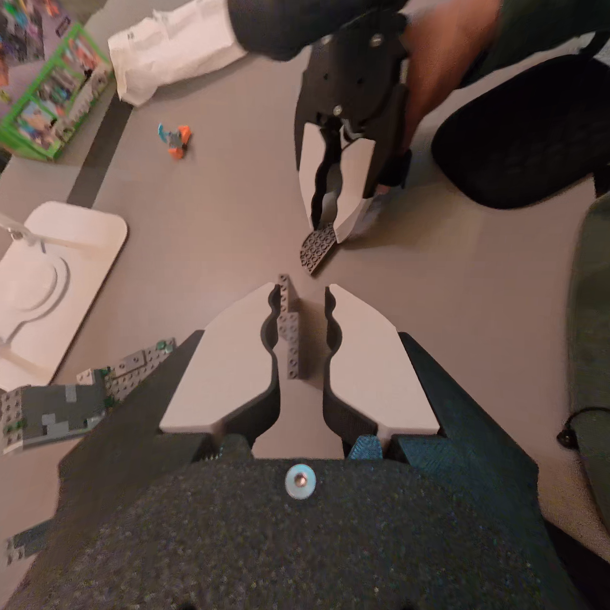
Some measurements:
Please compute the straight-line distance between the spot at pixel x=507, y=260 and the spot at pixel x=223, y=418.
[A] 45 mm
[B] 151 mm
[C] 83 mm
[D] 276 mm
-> [D]
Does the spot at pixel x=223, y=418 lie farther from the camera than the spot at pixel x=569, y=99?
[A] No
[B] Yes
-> [A]
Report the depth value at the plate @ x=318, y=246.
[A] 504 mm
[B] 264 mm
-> [B]
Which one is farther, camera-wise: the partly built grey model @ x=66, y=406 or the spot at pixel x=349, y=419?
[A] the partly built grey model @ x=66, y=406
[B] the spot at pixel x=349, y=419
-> [A]
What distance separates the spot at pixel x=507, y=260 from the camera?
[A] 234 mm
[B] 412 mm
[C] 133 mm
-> [A]
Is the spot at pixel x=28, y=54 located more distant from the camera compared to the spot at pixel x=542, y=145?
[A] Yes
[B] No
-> [A]
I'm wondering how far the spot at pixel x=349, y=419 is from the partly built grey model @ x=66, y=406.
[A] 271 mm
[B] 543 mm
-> [A]
